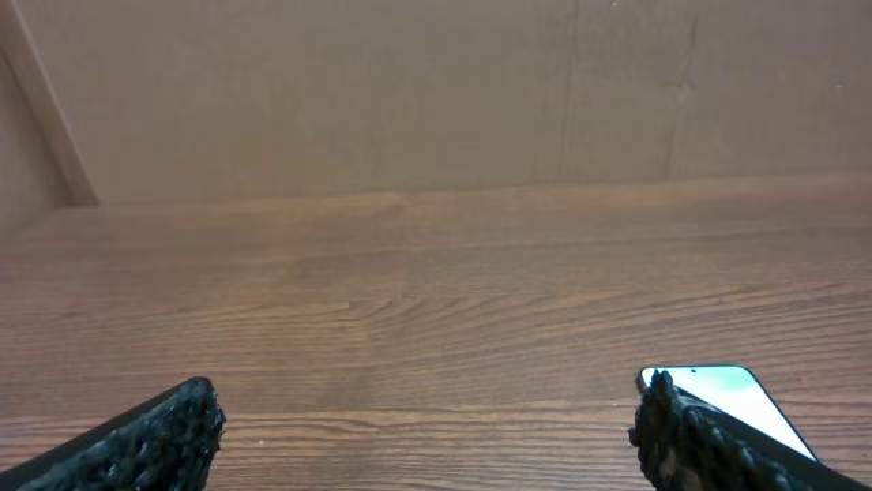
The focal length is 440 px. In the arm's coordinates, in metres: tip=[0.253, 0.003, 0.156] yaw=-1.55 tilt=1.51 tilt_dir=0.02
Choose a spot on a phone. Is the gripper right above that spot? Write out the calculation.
Phone: pixel (725, 386)
Spot straight below the gripper: below the picture
Gap right in the picture: about 0.186 m
Gap up in the picture: about 0.140 m
Picture right, in the arm's axes = (cos(yaw), sin(yaw)) = (cos(-1.55), sin(-1.55)) = (0.021, -1.000)
Picture up, in the arm's axes = (-sin(yaw), cos(yaw)) = (1.000, 0.021)
Move = gap right * picture right + gap up * picture up = 0.186 * (0.021, -1.000) + 0.140 * (1.000, 0.021) = (0.144, -0.183) m
Goal = tip + move = (0.253, 0.003) + (0.144, -0.183) = (0.397, -0.180) m
Distance to move = sqrt(0.144^2 + (-0.183)^2) = 0.233 m
Lined up (within 0.02 m)? 0.233 >= 0.02, so no
